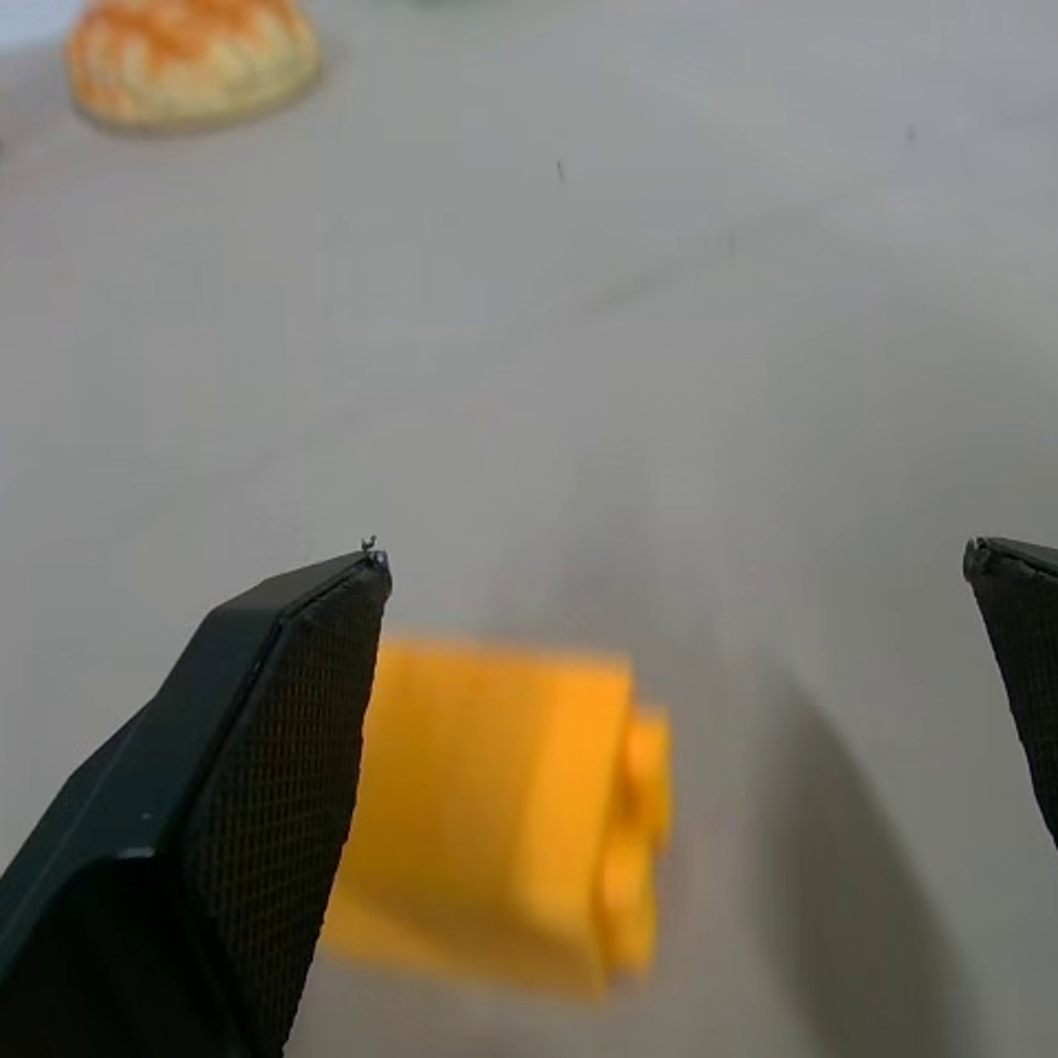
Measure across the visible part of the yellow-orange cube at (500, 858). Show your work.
Actual size ≈ 4.4 cm
Edge pixels: (484, 978), (530, 651)
Apparent size = √((530 - 484)² + (978 - 651)²) = 330 px
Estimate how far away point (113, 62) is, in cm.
32.9
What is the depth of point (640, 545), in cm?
18.1
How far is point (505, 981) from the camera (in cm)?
11.6
